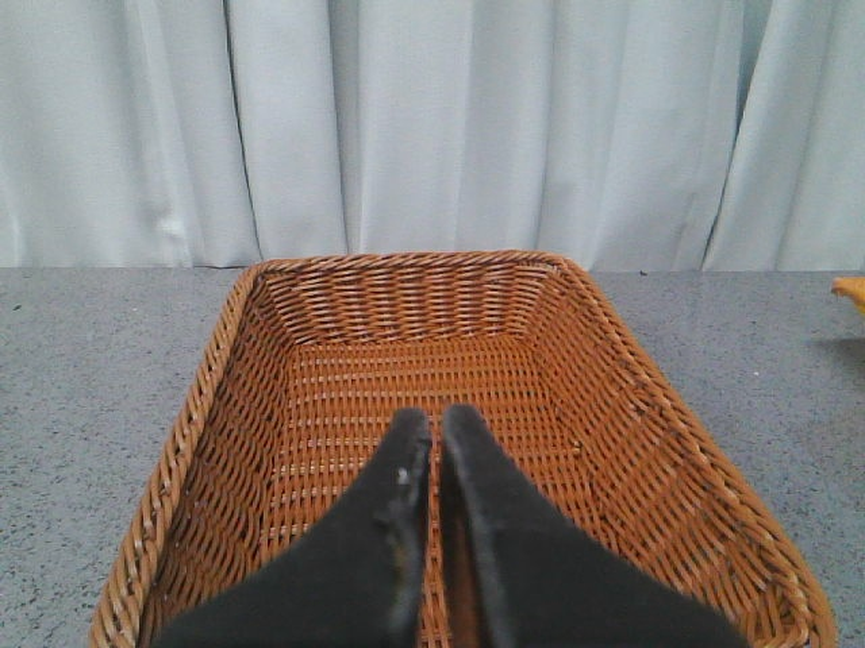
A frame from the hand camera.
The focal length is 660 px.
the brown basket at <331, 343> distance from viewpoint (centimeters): 49.0
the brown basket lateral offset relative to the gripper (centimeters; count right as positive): -7.0
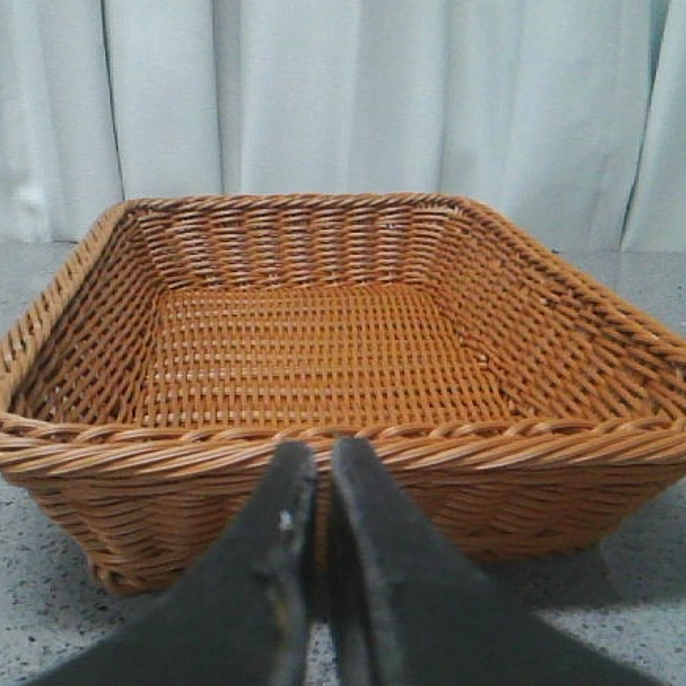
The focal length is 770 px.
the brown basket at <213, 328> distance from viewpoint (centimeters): 44.4
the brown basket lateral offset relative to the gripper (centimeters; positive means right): -5.7
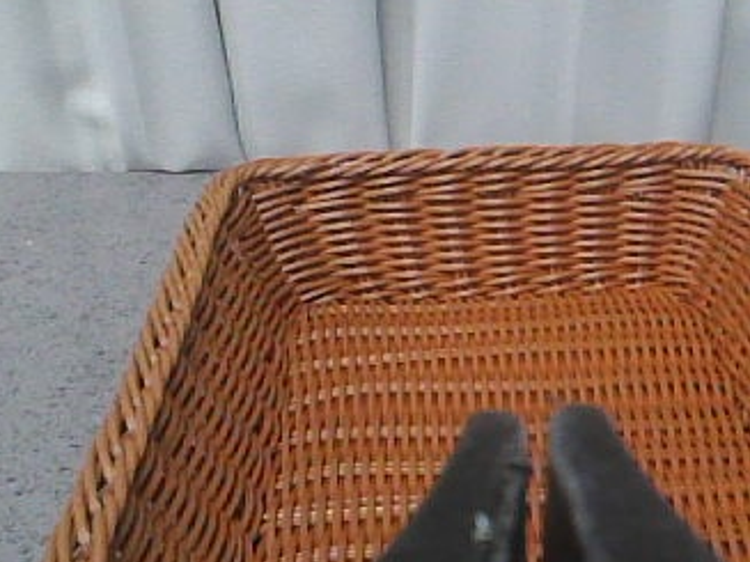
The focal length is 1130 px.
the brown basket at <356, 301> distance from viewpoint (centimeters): 49.0
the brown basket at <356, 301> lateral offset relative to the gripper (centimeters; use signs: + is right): -7.2
